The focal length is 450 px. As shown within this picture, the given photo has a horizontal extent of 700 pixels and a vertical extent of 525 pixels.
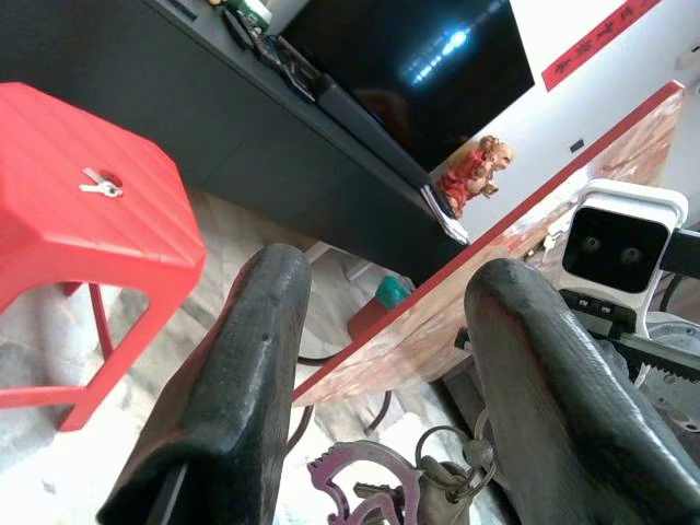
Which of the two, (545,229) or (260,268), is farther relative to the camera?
(545,229)

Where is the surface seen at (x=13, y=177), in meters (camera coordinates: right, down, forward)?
(-0.373, -0.093, 0.483)

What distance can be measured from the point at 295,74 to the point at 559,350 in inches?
49.86

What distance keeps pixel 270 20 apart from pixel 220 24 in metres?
0.241

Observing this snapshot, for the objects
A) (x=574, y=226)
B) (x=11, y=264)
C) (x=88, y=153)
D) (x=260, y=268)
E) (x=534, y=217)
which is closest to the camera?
(x=260, y=268)

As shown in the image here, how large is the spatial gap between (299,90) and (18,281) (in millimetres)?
860

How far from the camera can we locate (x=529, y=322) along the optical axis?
7.4 centimetres

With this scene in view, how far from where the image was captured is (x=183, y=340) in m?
1.126

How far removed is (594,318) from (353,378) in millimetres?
788

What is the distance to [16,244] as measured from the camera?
17.93 inches

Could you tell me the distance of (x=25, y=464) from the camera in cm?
71.8

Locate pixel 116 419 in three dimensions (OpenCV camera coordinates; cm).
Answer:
(-46.5, 30.8, 86.4)

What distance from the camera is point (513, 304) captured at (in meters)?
0.082

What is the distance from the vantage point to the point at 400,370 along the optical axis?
43.55 inches

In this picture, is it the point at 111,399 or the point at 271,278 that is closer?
the point at 271,278

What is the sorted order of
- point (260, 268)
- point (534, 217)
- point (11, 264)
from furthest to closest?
point (534, 217) → point (11, 264) → point (260, 268)

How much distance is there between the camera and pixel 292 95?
112.5 centimetres

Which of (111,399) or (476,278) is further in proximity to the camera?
(111,399)

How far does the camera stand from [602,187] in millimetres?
219

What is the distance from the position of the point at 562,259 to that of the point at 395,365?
848 millimetres

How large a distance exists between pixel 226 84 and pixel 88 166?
1.442 feet

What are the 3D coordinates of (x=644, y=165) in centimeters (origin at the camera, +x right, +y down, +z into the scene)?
(55.4, -18.4, 83.7)

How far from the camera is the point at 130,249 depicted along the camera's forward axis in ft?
1.791
